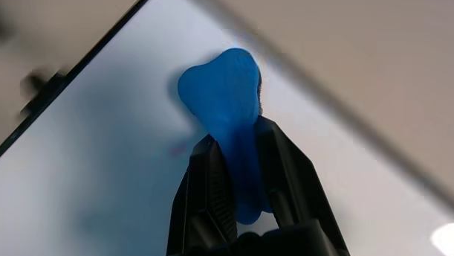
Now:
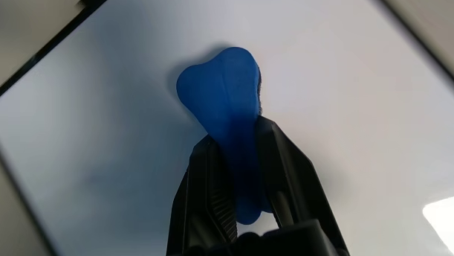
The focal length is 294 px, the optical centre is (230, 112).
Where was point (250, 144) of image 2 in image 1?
moved
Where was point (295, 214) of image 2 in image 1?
on the gripper
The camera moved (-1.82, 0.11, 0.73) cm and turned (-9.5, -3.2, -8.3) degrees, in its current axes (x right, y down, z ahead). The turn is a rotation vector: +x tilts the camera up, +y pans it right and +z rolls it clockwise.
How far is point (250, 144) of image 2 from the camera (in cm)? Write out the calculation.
Match in image 1: it moved, so can't triangulate
Estimated depth ~ 12.1 cm
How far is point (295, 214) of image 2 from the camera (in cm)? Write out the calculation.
Match in image 1: it moves with the camera, so can't triangulate
Estimated depth ~ 7.8 cm
